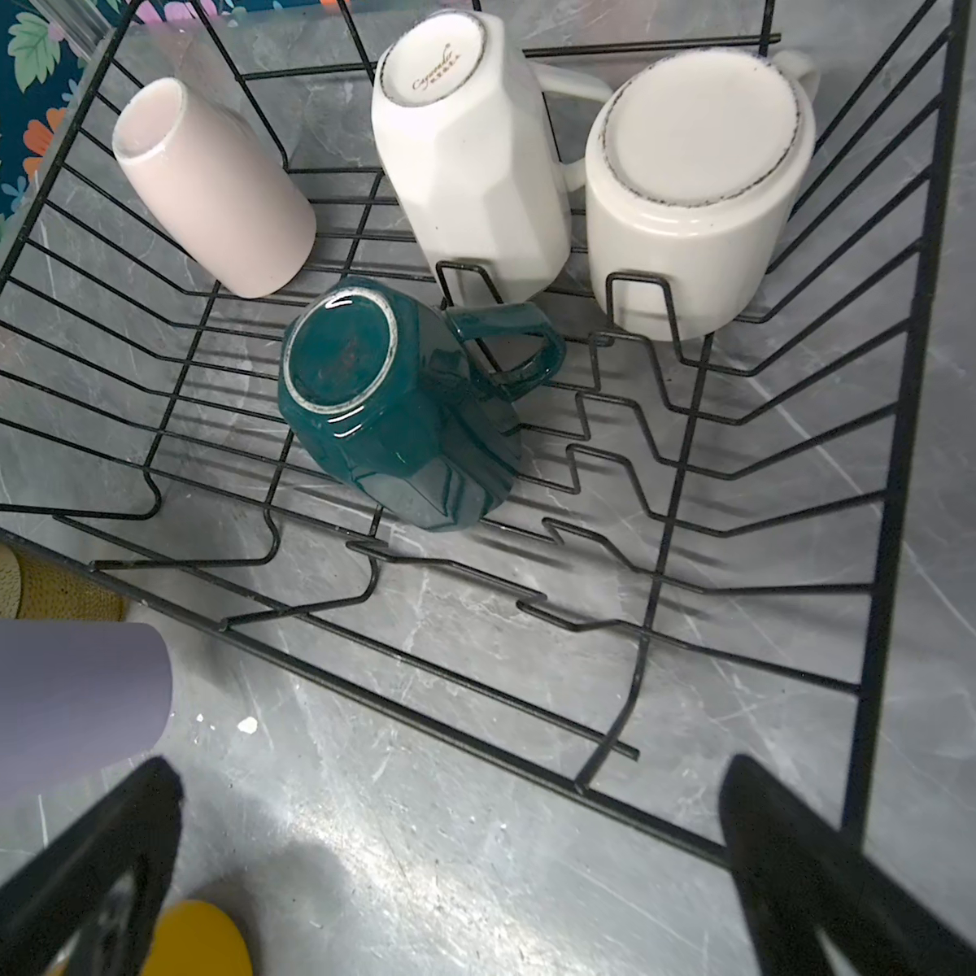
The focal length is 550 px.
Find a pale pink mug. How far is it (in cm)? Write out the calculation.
Location: (215, 188)
Endpoints: (164, 229), (262, 143)
Size in the image = sqrt((262 - 164)^2 + (229 - 143)^2) = 130 px
Real size: about 7.6 cm
Distance = focal length * real size / size in the image = 550 * 7.6 / 130 = 32.2 cm
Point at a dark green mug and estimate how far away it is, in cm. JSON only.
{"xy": [394, 408], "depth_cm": 19.2}
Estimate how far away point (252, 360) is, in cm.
39.8
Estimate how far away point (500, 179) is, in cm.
23.3
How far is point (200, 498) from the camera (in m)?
0.384
